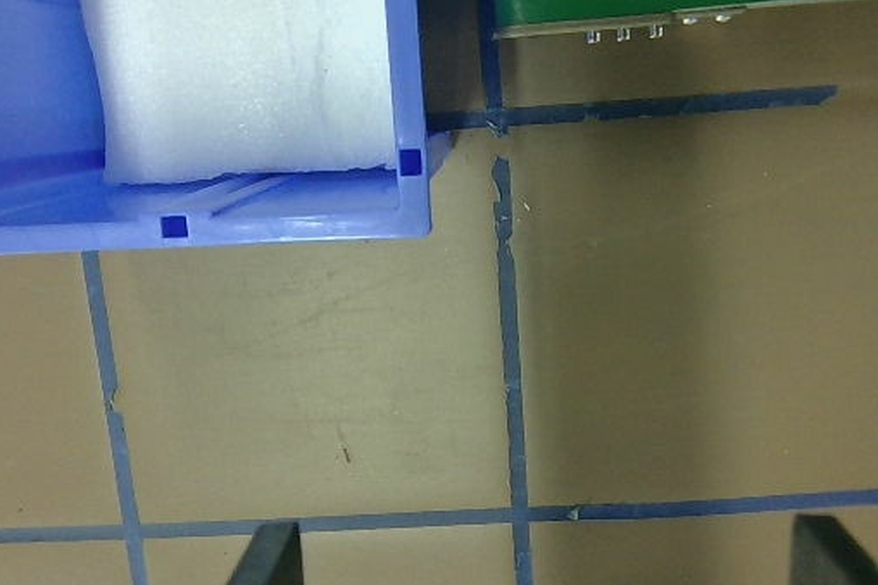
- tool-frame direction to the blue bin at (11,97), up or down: Up.
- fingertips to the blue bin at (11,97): 32 centimetres.
